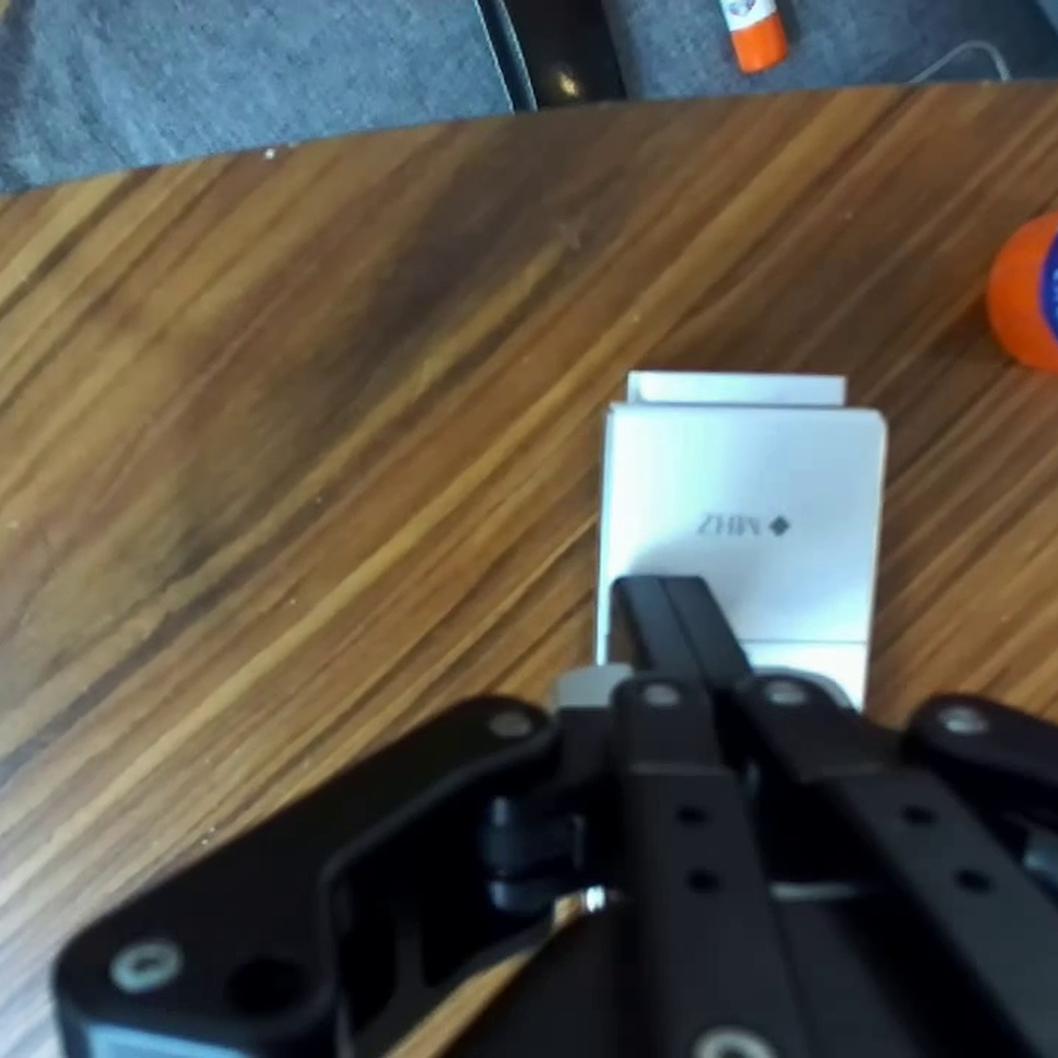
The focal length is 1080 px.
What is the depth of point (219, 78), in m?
0.62
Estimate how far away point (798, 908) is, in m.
0.10
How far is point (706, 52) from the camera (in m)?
0.61
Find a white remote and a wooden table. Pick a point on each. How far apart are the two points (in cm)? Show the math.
White remote: pixel (767, 472), depth ~ 16.7 cm
Wooden table: pixel (182, 513), depth ~ 18.4 cm
Gap in the image plane ~ 9.5 cm
Depth gap = 18.4 - 16.7 = 1.7 cm
Distance = sqrt(gap in the image plane**2 + depth gap**2) = sqrt(9.5**2 + 1.7**2) = 9.7 cm
